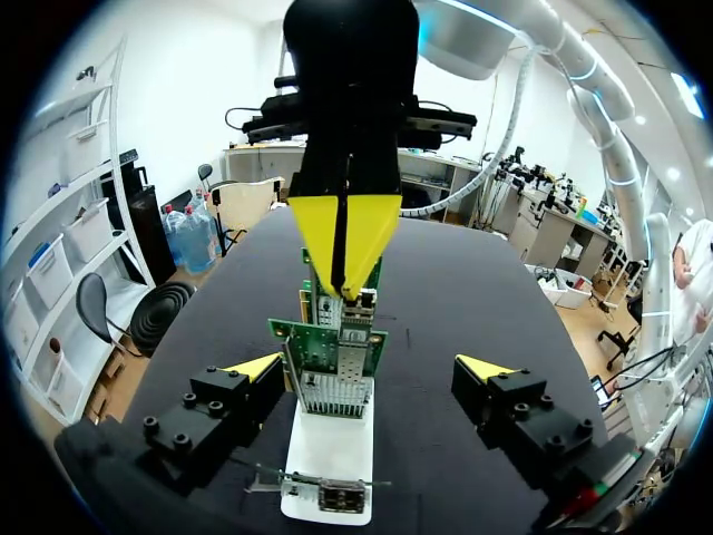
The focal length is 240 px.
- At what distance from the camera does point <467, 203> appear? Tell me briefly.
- Looks like 2.69 m.
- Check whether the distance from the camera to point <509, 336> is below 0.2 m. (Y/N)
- N.
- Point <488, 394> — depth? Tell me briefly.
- Depth: 0.07 m.
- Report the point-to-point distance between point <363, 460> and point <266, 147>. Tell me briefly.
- Roughly 2.66 m.
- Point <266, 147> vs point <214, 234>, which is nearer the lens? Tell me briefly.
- Point <214, 234> is nearer.
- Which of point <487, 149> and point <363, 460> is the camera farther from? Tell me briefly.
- Probably point <487, 149>.
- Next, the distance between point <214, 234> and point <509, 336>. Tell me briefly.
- The distance is about 1.85 m.
